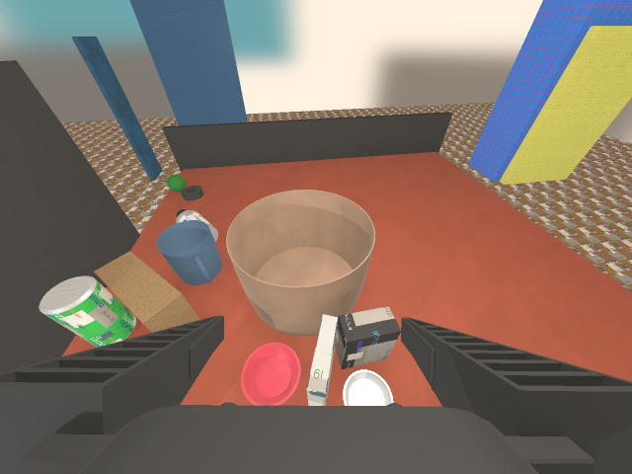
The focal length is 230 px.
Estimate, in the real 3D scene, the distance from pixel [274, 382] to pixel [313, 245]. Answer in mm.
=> 303 mm.
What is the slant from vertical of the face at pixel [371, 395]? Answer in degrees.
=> 90 degrees.
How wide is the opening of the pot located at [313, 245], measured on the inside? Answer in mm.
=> 240 mm.
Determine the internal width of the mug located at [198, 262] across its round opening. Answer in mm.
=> 95 mm.
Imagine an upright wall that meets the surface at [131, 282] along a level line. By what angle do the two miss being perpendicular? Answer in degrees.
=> 0 degrees.
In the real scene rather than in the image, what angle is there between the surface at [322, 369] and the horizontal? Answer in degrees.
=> 0 degrees.
